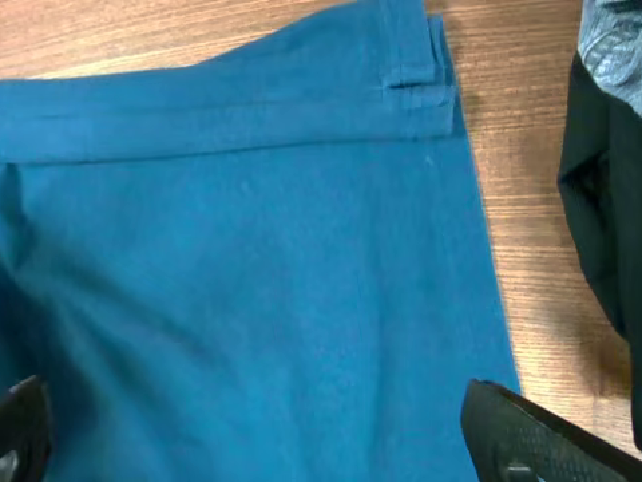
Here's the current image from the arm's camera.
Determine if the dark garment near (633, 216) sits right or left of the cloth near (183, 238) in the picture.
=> Right
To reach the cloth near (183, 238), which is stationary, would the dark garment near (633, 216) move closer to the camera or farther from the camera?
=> Farther
